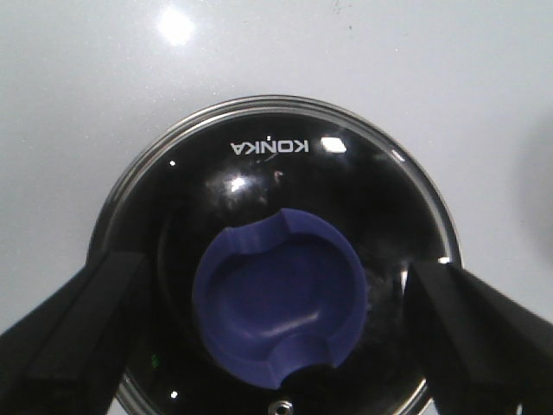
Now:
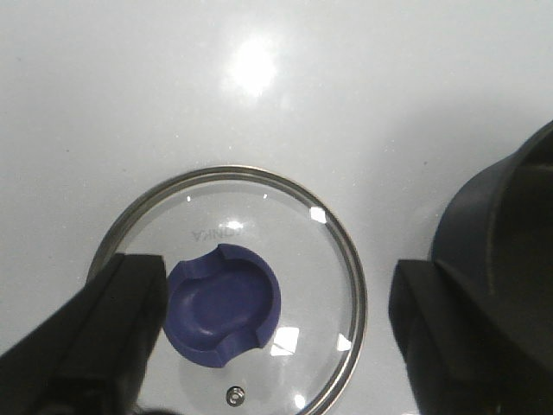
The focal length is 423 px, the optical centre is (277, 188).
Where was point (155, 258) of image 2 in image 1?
on the gripper
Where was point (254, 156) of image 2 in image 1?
out of view
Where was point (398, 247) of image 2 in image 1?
hidden
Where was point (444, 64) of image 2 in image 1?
[139, 59]
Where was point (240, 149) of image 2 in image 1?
out of view
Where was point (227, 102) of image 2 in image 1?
out of view
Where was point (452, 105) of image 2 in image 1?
[154, 104]
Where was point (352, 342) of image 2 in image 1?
hidden
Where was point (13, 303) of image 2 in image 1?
out of view
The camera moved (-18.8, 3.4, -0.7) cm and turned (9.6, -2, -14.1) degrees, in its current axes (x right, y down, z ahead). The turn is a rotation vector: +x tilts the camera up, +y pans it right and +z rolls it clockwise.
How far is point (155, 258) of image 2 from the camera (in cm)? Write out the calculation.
In image 1: it moves with the camera, so can't triangulate
Depth: about 10.1 cm
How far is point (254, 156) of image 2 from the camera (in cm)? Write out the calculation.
In image 1: out of view, so can't triangulate
Depth: about 29.3 cm
